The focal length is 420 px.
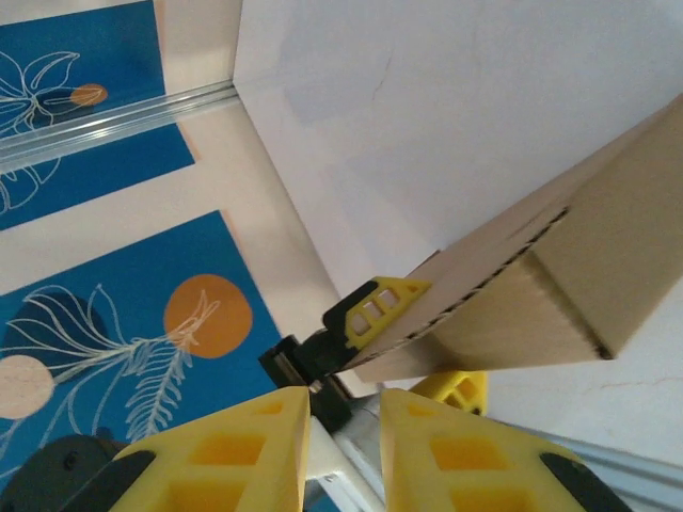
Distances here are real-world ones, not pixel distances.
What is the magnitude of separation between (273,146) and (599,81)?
0.632 meters

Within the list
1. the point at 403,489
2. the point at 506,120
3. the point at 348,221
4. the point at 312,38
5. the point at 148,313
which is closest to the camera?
the point at 403,489

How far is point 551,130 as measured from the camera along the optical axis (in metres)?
0.296

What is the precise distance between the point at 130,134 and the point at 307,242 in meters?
0.415

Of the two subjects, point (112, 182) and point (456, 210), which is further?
point (112, 182)

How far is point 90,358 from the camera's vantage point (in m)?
0.734

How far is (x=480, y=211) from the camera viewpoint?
0.392 meters

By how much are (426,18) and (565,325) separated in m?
0.308

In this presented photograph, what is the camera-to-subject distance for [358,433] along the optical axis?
0.142 m

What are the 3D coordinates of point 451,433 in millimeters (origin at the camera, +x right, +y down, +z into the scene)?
(19, 30, 70)

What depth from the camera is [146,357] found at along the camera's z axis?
2.492ft

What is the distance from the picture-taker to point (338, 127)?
0.557m

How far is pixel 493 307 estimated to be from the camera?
0.170 m

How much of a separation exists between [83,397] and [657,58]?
864mm

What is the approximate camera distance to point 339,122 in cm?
54.8

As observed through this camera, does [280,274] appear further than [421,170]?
Yes

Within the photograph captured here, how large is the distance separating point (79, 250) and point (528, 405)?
2.528ft

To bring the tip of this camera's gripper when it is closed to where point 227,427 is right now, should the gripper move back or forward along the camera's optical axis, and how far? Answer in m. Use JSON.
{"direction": "back", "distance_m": 0.023}

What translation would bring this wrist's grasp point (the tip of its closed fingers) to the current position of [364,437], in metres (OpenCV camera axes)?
(0.007, 0.028, 0.048)

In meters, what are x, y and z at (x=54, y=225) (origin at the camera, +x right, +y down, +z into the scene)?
(-0.520, -0.056, 0.760)

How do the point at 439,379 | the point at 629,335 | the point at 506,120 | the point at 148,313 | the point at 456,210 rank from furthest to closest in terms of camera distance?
the point at 148,313 > the point at 456,210 > the point at 506,120 > the point at 439,379 > the point at 629,335

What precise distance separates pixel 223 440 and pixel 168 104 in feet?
2.987

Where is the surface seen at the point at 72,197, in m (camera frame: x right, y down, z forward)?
(-0.501, -0.109, 0.779)

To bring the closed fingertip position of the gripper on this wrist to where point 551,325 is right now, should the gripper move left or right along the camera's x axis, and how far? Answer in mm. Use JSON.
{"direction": "right", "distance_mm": 73}

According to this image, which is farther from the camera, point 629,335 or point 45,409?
point 45,409

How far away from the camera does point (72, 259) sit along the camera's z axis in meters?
0.758

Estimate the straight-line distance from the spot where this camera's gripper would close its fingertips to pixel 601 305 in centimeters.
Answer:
9.8
